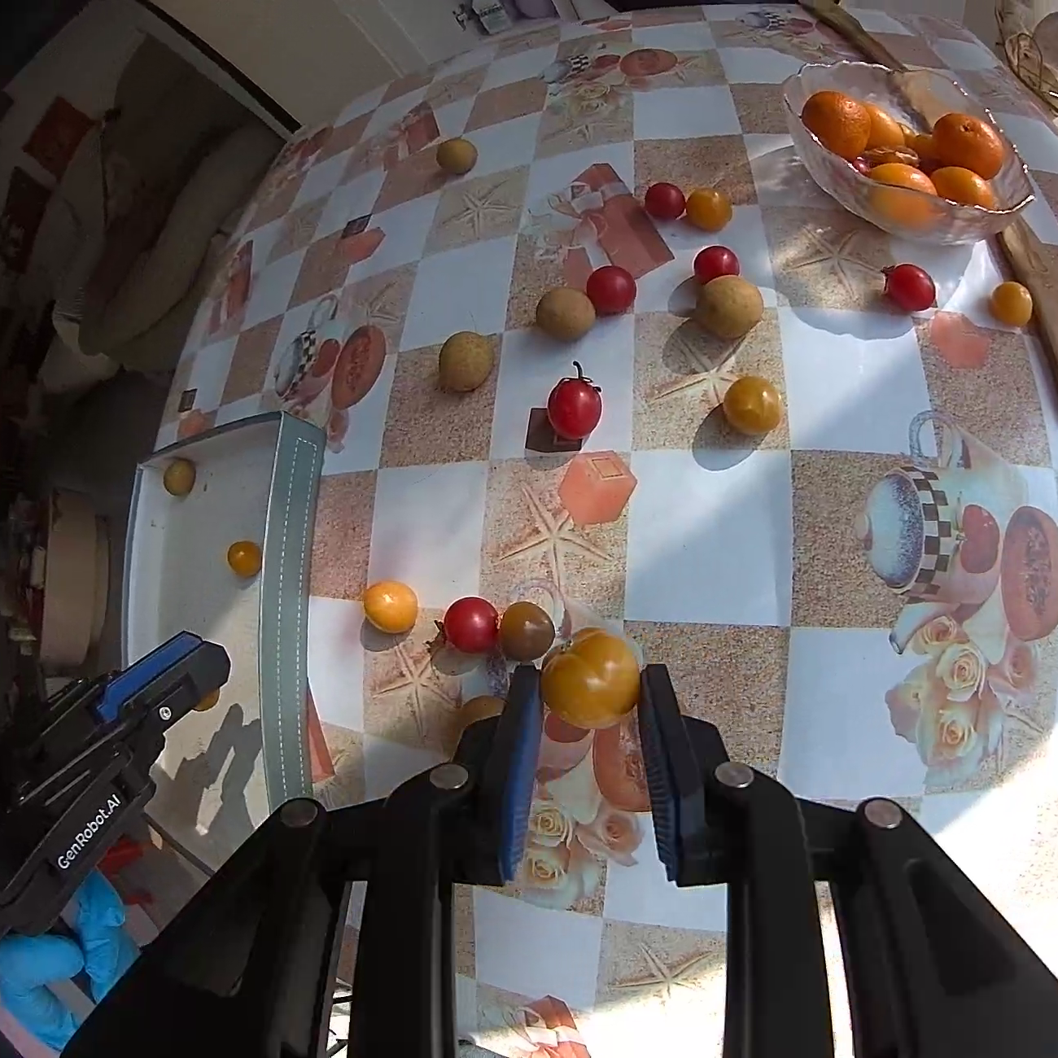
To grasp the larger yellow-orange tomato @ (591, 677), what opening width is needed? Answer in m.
0.024 meters
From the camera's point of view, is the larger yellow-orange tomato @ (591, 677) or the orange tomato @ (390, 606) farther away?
The orange tomato
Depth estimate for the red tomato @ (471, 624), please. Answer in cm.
18.7 centimeters
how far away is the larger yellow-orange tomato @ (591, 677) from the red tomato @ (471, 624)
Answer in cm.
8.9 centimeters
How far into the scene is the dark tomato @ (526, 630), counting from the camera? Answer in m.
0.181 meters
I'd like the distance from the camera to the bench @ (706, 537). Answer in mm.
183 millimeters
